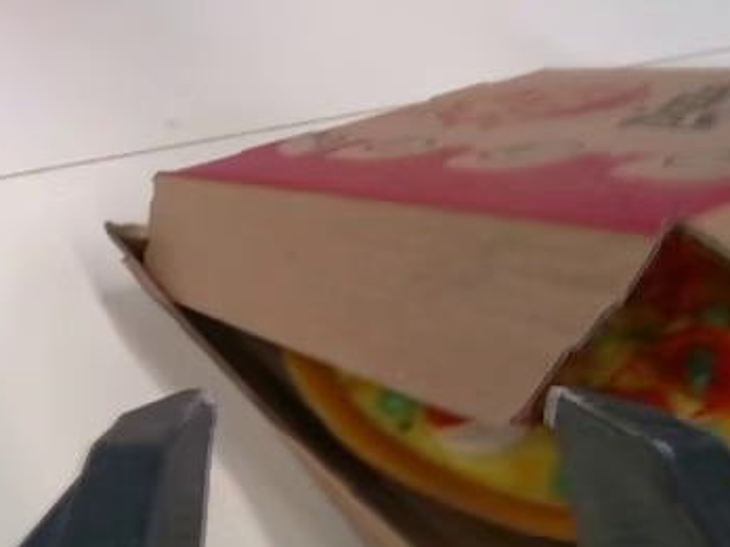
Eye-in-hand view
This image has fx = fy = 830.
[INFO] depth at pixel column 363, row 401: 23.7 cm
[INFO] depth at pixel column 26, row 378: 24.4 cm
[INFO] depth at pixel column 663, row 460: 7.5 cm
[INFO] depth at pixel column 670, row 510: 7.2 cm
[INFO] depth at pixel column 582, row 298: 12.6 cm
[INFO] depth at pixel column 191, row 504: 8.5 cm
